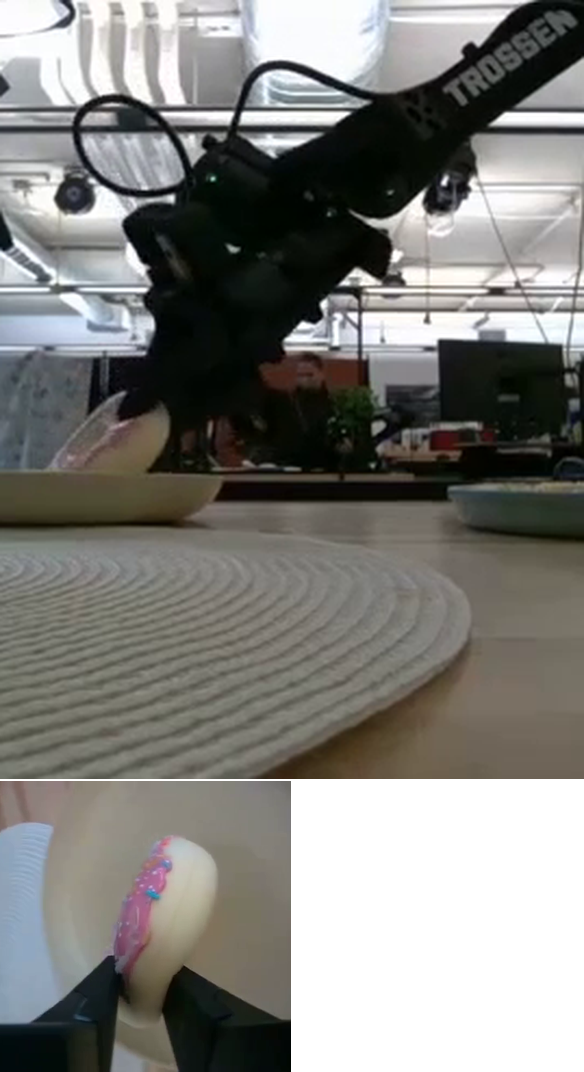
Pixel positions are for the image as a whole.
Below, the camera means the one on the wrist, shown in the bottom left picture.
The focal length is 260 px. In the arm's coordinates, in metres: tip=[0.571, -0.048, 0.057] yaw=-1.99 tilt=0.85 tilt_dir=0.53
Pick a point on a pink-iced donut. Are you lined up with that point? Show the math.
Pink-iced donut: pixel (163, 926)
Where the gripper would land if lowered vertically: (197, 964)
Offset right in the image ≈ 0.024 m, after correcting for the viewing angle (in raw pixels, the point is left of the landing spot)
Offset up in the image ≈ 0.015 m
Image right, in the arm's axes = (cos(yaw), sin(yaw)) = (cos(-1.99), sin(-1.99)) = (-0.407, -0.913)
Image up, in the arm's axes = (-sin(yaw), cos(yaw)) = (0.913, -0.407)
Move = offset right × image right + offset up × image up = 0.024 × (-0.407, -0.913) + 0.015 × (0.913, -0.407) = (0.004, -0.028) m
New position = tip + move = (0.571, -0.048) + (0.004, -0.028) = (0.575, -0.076) m
Length of the move = √(0.004² + (-0.028)²) = 0.028 m
Lined up (within 0.02 m)? 0.028 ≥ 0.02, so no
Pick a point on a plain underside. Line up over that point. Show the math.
Plain underside: pixel (171, 971)
Where the gripper would land if lowered vertically: (197, 964)
Offset right in the image ≈ 0.022 m, after correcting for the viewing angle (in raw pixels, the point is left of the landing spot)
Offset up in the image ≈ 0.001 m
Image right, in the arm's axes = (cos(yaw), sin(yaw)) = (cos(-1.99), sin(-1.99)) = (-0.407, -0.913)
Image up, in the arm's axes = (-sin(yaw), cos(yaw)) = (0.913, -0.407)
Move = offset right × image right + offset up × image up = 0.022 × (-0.407, -0.913) + 0.001 × (0.913, -0.407) = (-0.008, -0.020) m
New position = tip + move = (0.571, -0.048) + (-0.008, -0.020) = (0.563, -0.068) m
Length of the move = √((-0.008)² + (-0.020)²) = 0.022 m
Lined up before moving (within 0.02 m)? 0.022 ≥ 0.02, so no
